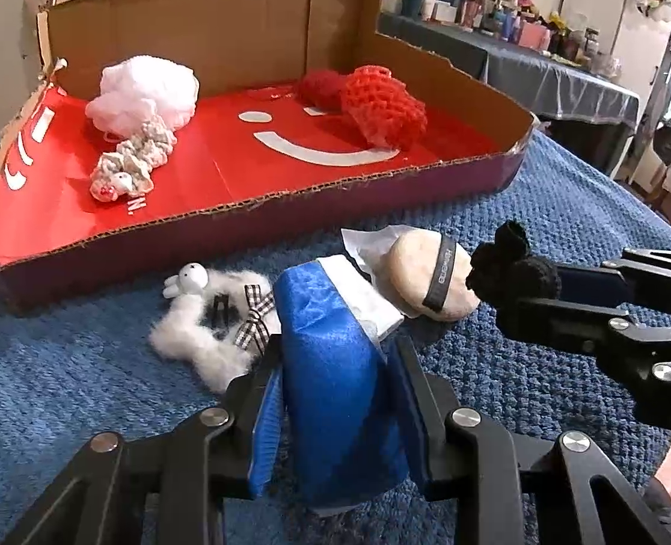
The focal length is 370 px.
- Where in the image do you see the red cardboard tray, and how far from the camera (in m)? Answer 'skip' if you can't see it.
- (x=281, y=205), 0.173m
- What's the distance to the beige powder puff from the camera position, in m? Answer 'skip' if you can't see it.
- It's about 0.177m away.
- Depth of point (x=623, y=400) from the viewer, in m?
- 0.144m from the camera.
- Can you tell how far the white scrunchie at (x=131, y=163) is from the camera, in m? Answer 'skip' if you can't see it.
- Somewhere near 0.210m.
